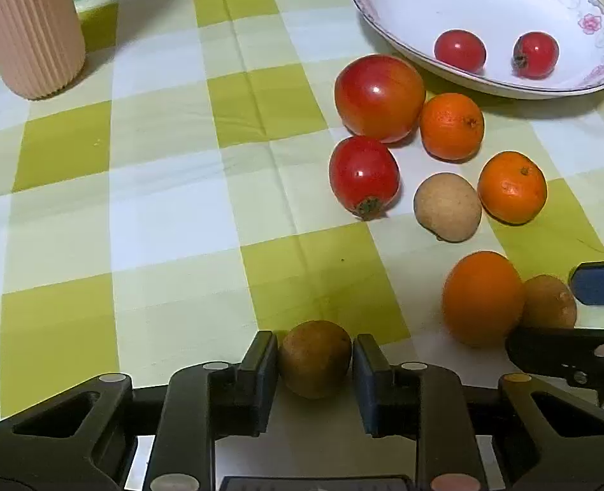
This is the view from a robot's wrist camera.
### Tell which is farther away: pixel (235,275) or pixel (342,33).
pixel (342,33)

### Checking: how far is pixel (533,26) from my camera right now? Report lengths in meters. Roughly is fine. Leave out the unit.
0.28

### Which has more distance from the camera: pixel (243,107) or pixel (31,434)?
pixel (243,107)

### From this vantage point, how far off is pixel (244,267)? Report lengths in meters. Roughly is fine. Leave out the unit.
0.19

